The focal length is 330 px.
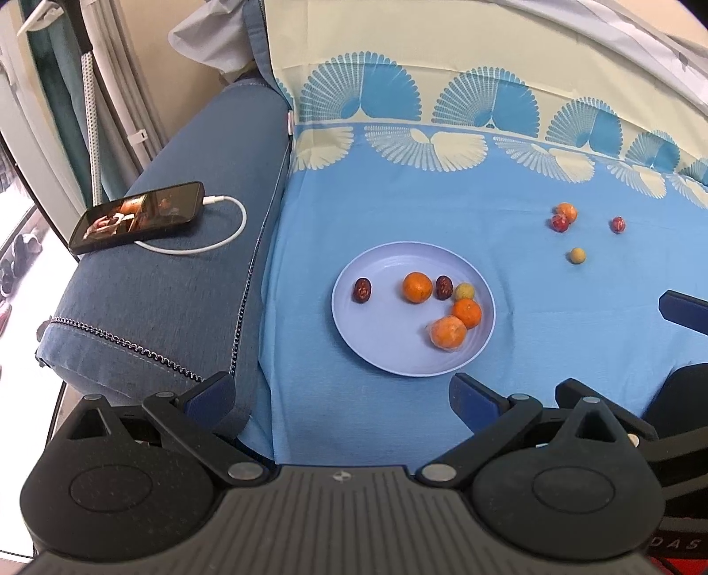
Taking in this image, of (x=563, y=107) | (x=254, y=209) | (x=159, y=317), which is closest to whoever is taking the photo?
(x=159, y=317)

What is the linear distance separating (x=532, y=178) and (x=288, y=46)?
22.89 inches

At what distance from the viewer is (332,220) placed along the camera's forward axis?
20.58 inches

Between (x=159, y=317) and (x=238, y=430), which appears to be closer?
(x=159, y=317)

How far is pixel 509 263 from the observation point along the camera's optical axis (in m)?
0.44

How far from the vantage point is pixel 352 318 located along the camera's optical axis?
39.5 cm

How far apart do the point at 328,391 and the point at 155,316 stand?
0.19m

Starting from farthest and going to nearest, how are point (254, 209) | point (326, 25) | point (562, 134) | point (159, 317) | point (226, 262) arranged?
1. point (562, 134)
2. point (326, 25)
3. point (254, 209)
4. point (226, 262)
5. point (159, 317)

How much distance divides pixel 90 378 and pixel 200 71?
3.007 feet

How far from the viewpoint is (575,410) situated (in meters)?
0.08

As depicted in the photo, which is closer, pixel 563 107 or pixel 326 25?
pixel 326 25

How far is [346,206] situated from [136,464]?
52.6 cm

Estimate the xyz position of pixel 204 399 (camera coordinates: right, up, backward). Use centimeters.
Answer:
(-5.1, -3.7, -10.7)

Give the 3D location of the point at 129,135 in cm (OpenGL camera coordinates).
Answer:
(-53.2, 39.8, -61.4)

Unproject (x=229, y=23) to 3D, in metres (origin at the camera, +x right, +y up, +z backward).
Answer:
(-0.250, 0.593, -0.497)

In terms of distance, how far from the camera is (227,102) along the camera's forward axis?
53.1cm

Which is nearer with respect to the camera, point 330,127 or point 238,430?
point 238,430

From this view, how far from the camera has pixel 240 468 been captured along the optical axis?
0.06 m

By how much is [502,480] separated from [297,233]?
0.47 meters

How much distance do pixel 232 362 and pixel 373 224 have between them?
1.018 feet

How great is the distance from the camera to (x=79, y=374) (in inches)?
7.91

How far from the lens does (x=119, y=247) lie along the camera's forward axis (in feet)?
0.91

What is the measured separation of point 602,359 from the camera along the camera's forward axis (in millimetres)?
332
